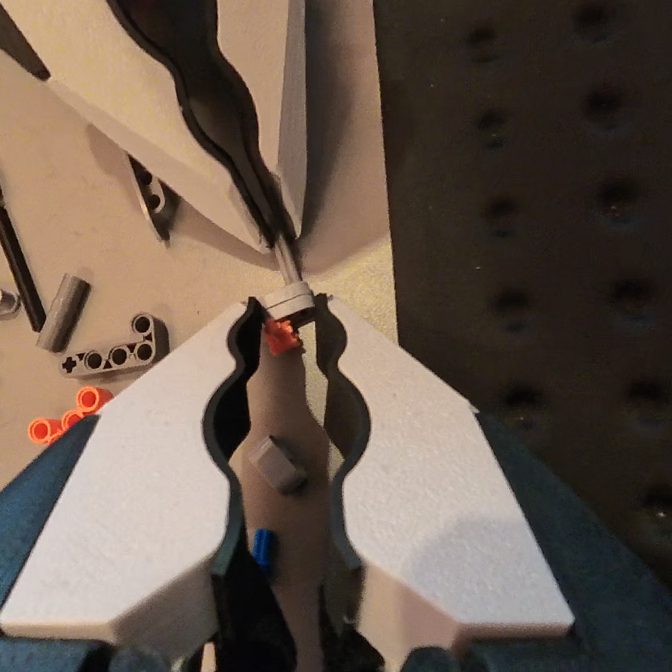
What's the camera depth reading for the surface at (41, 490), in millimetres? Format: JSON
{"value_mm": 75}
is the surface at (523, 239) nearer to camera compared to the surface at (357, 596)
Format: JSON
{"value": false}
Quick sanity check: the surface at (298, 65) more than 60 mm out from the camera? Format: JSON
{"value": true}
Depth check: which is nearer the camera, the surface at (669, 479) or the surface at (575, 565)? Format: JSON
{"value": "surface at (575, 565)"}
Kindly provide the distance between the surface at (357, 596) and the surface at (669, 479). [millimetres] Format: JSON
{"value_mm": 78}
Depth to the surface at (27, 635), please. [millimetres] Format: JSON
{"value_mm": 58}
